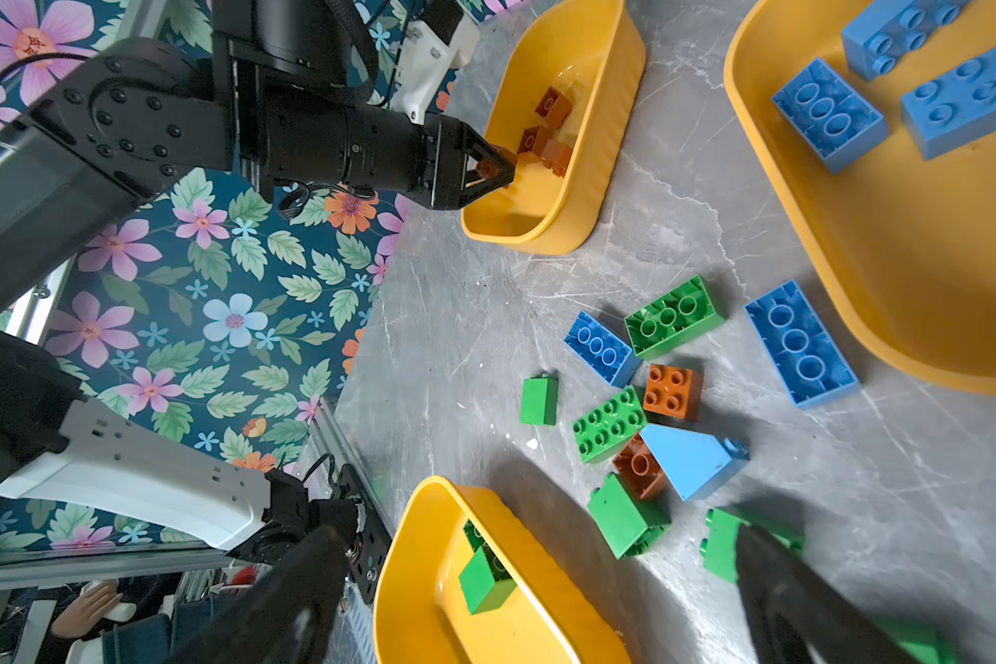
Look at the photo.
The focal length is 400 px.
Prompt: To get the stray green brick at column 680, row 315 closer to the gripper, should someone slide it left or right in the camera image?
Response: left

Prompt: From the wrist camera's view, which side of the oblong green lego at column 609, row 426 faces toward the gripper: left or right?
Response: left

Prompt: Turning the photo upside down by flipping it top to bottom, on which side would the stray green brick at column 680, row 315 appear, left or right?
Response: right

